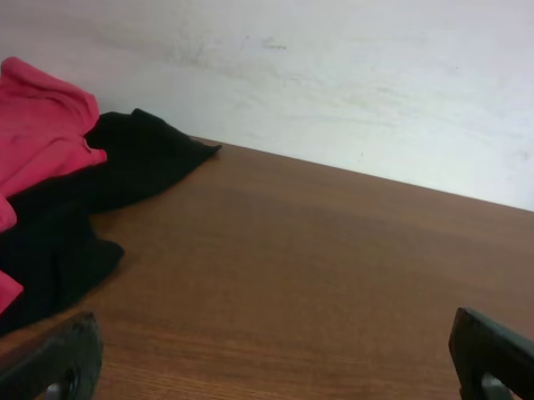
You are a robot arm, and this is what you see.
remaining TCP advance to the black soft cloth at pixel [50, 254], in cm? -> ~17.1 cm.
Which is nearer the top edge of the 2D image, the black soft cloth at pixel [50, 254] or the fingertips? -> The black soft cloth at pixel [50, 254].
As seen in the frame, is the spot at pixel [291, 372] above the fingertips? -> No.
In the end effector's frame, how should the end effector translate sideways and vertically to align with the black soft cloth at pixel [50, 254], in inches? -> 7.3 in left and 3.7 in down.
